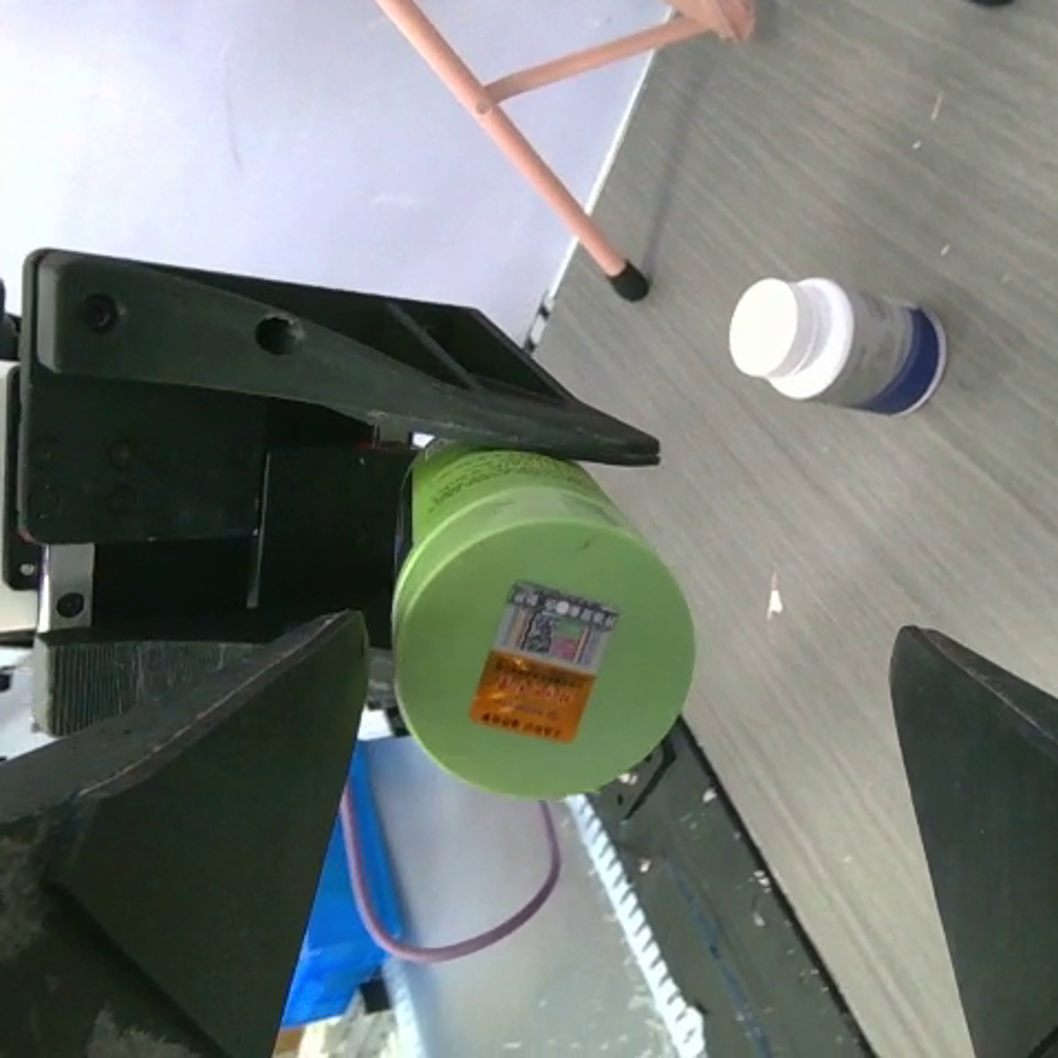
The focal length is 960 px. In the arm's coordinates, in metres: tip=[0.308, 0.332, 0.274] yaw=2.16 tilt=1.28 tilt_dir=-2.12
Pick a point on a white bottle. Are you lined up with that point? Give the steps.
White bottle: pixel (845, 347)
Spot straight below the gripper: (646, 641)
Offset right in the picture ~ -0.123 m, ignoring height (the point only appears right of the landing spot because of the viewpoint)
Offset up in the picture ~ 0.128 m
Picture right, in the arm's axes = (cos(yaw), sin(yaw)) = (cos(2.16), sin(2.16)) = (-0.556, 0.831)
Picture up, in the arm's axes = (-sin(yaw), cos(yaw)) = (-0.831, -0.556)
Move = offset right * picture right + offset up * picture up = -0.123 * (-0.556, 0.831) + 0.128 * (-0.831, -0.556) = (-0.038, -0.173) m
New position = tip + move = (0.308, 0.332) + (-0.038, -0.173) = (0.270, 0.159) m
Distance to move = sqrt((-0.038)**2 + (-0.173)**2) = 0.177 m
Lined up (within 0.02 m)? 0.177 >= 0.02, so no
